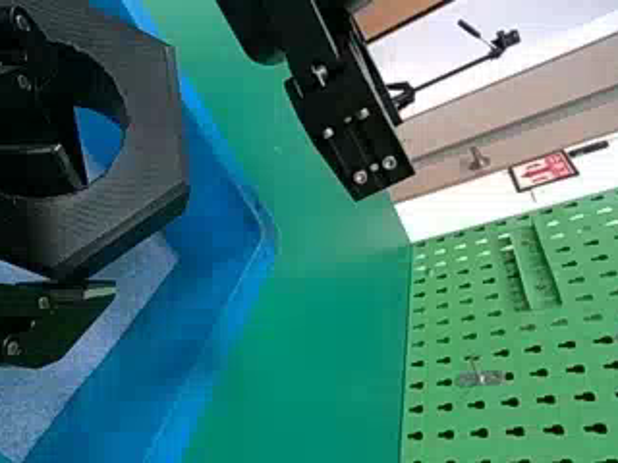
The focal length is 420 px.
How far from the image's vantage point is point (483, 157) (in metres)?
1.626

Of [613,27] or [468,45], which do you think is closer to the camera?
[613,27]

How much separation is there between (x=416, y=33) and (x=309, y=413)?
2.542 m

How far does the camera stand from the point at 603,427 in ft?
1.937

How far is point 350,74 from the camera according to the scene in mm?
258

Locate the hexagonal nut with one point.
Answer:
(149,130)

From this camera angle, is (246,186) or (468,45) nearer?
(246,186)

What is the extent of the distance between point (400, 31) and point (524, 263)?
2.113 meters

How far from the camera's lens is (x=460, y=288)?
3.044 feet

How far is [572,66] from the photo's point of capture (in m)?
1.782

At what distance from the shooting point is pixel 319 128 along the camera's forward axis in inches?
11.01

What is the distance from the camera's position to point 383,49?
2.658m

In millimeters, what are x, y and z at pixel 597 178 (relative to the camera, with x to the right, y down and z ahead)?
(805, -149, 1210)

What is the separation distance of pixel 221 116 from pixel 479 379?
0.597 metres

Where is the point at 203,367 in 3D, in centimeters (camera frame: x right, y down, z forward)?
(-5.6, 7.3, 21.8)

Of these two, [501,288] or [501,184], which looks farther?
[501,184]

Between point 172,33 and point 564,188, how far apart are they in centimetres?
118.6

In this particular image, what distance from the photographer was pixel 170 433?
188 millimetres
